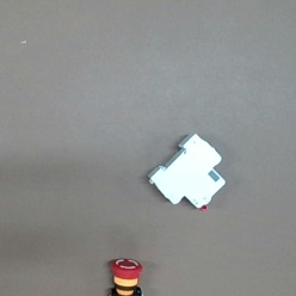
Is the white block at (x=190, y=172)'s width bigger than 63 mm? Yes
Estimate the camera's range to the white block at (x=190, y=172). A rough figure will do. About 0.53 m
